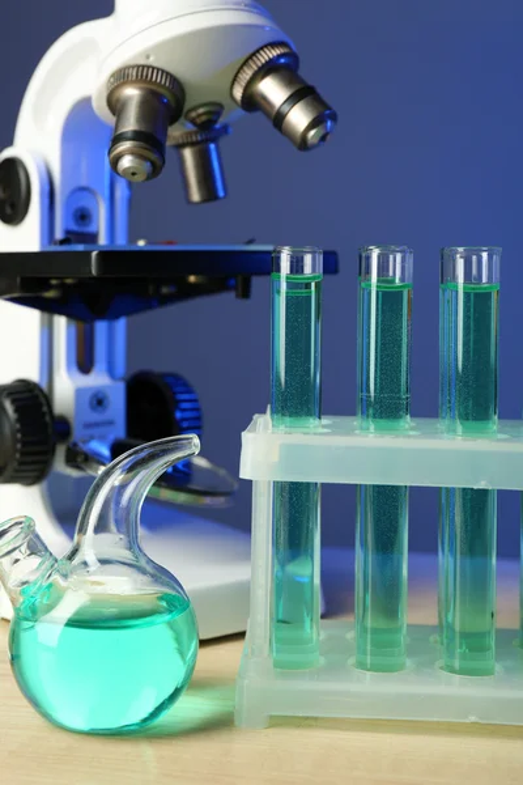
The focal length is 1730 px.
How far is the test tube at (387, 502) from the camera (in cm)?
61.4
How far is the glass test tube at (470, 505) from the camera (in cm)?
61.2
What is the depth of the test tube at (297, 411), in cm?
61.7
